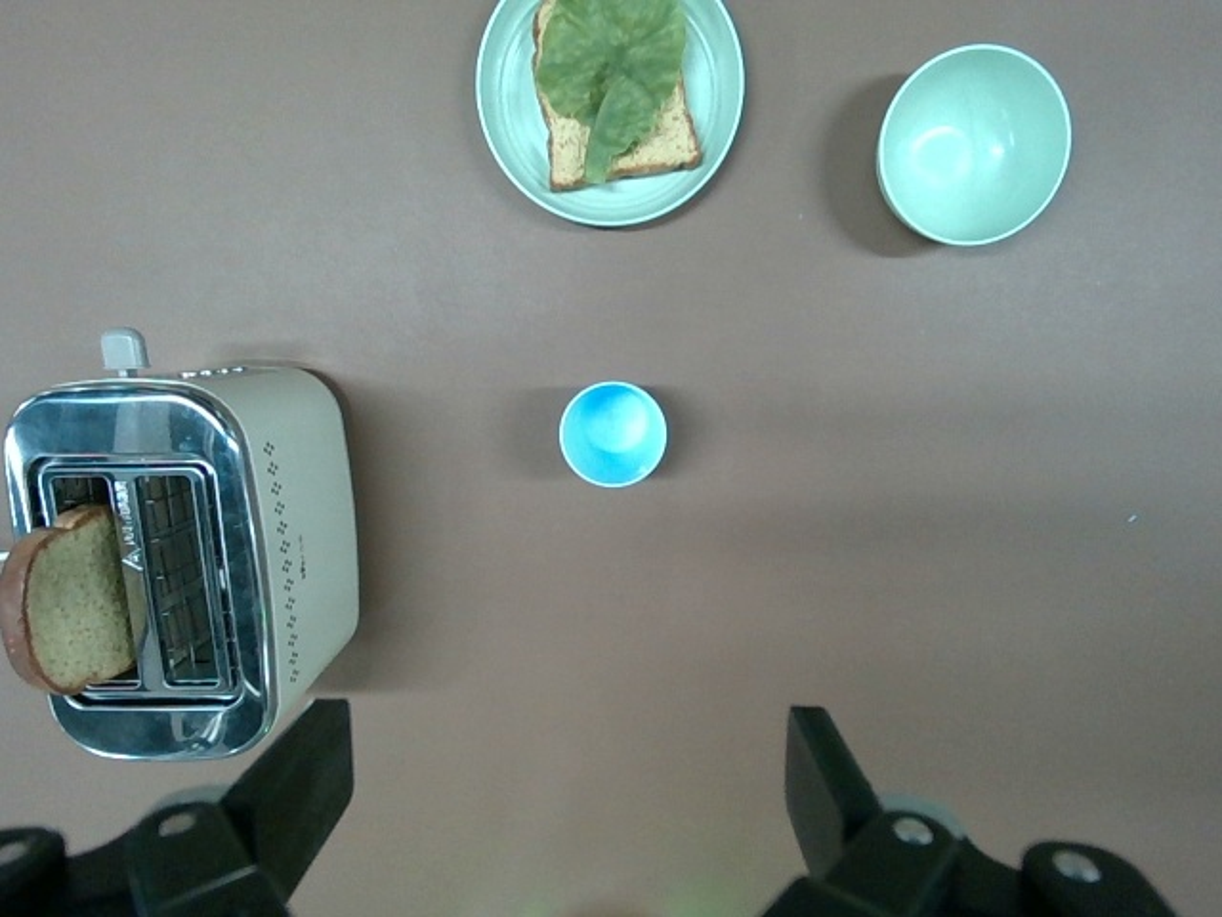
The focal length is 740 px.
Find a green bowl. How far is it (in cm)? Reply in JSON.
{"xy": [974, 138], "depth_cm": 56.0}
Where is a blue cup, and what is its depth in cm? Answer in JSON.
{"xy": [613, 425], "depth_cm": 60.9}
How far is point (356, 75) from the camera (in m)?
0.570
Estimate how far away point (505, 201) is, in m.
0.586
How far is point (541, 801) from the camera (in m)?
0.684
